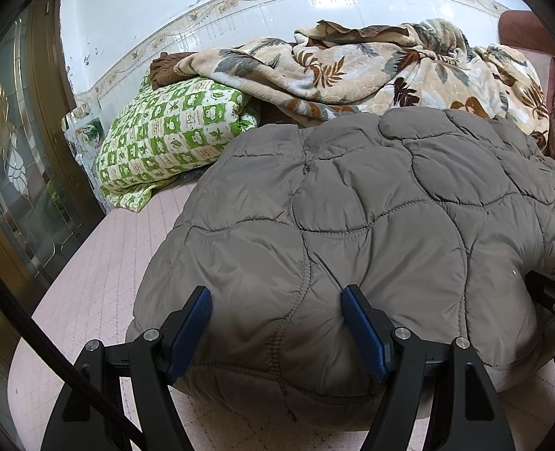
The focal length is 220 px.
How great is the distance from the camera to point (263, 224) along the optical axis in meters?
0.15

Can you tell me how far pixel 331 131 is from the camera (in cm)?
21.6

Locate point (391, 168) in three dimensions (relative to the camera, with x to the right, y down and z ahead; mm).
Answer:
(82, -41, 143)

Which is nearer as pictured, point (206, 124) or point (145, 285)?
point (145, 285)

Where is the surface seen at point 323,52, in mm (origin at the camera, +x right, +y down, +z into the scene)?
(103, -391, 388)

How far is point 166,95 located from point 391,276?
1.683ft

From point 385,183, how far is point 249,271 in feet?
0.34

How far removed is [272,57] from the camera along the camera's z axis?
399 millimetres

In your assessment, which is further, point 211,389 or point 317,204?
point 317,204

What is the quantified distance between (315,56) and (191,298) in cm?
49.6

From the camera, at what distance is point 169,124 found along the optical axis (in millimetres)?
364

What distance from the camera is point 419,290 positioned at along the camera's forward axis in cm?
8.9

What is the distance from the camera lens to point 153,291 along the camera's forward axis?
13.8 cm

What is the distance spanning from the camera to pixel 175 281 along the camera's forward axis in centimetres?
13.6

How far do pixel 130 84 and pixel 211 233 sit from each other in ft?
3.06

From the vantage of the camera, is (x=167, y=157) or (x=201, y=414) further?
(x=167, y=157)

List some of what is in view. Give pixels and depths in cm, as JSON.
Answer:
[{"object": "jacket", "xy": [369, 220], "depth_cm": 12.6}, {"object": "bed", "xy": [97, 278], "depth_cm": 29.7}]

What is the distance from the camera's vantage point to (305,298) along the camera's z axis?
11.0 centimetres
